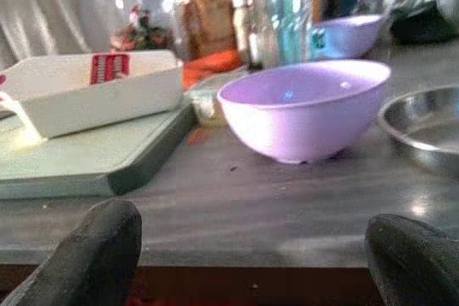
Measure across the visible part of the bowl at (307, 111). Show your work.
Real size ≈ 11.9 cm
Edges: (226, 121), (382, 103)
Size in pixels = √((382 − 226)² + (121 − 103)²) = 157 px
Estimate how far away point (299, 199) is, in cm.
25.6
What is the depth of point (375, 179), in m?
0.26
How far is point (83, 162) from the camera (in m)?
0.34
